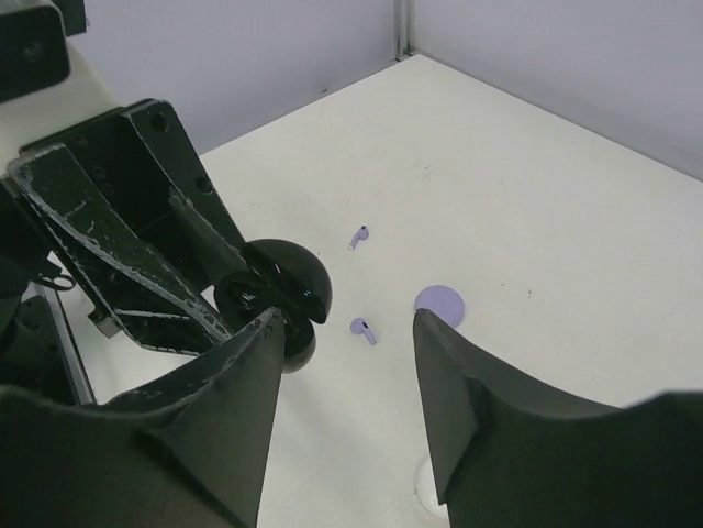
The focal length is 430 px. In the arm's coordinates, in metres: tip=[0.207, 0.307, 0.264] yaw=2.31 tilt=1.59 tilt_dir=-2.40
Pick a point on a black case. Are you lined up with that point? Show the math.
Black case: pixel (276, 295)
Where the gripper would land if lowered vertically: (382, 491)
Gap right in the image ≈ -0.029 m
Gap up in the image ≈ 0.017 m
Image right, in the arm's axes = (cos(yaw), sin(yaw)) = (cos(2.31), sin(2.31)) = (-0.674, 0.739)
Image up, in the arm's axes = (-sin(yaw), cos(yaw)) = (-0.739, -0.674)
Move = gap right * image right + gap up * image up = -0.029 * (-0.674, 0.739) + 0.017 * (-0.739, -0.674) = (0.007, -0.033) m
Goal = tip + move = (0.207, 0.307) + (0.007, -0.033) = (0.214, 0.274) m
Length of the move = sqrt(0.007^2 + (-0.033)^2) = 0.034 m
Lined up (within 0.02 m)? 0.034 >= 0.02, so no
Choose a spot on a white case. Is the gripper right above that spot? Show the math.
White case: pixel (422, 482)
Where the gripper would land if lowered vertically: (382, 491)
Gap right in the image ≈ 0.032 m
Gap up in the image ≈ 0.006 m
Image right, in the arm's axes = (cos(yaw), sin(yaw)) = (cos(2.31), sin(2.31)) = (-0.674, 0.739)
Image up, in the arm's axes = (-sin(yaw), cos(yaw)) = (-0.739, -0.674)
Move = gap right * image right + gap up * image up = 0.032 * (-0.674, 0.739) + 0.006 * (-0.739, -0.674) = (-0.026, 0.020) m
Goal = tip + move = (0.207, 0.307) + (-0.026, 0.020) = (0.181, 0.327) m
Length of the move = sqrt((-0.026)^2 + 0.020^2) = 0.033 m
Lined up (within 0.02 m)? 0.033 >= 0.02, so no
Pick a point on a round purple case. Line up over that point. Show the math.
Round purple case: pixel (441, 301)
Where the gripper would land if lowered vertically: (382, 491)
Gap right in the image ≈ 0.066 m
Gap up in the image ≈ 0.166 m
Image right, in the arm's axes = (cos(yaw), sin(yaw)) = (cos(2.31), sin(2.31)) = (-0.674, 0.739)
Image up, in the arm's axes = (-sin(yaw), cos(yaw)) = (-0.739, -0.674)
Move = gap right * image right + gap up * image up = 0.066 * (-0.674, 0.739) + 0.166 * (-0.739, -0.674) = (-0.167, -0.063) m
Goal = tip + move = (0.207, 0.307) + (-0.167, -0.063) = (0.040, 0.244) m
Length of the move = sqrt((-0.167)^2 + (-0.063)^2) = 0.178 m
Lined up before the move (within 0.02 m)? 0.178 >= 0.02, so no
